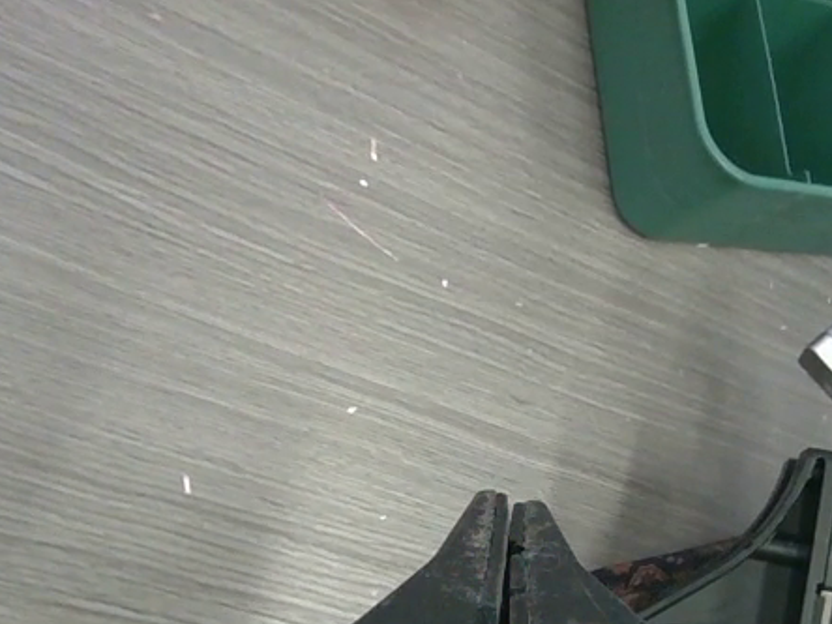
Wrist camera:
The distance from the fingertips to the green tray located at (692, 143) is 243 millimeters.
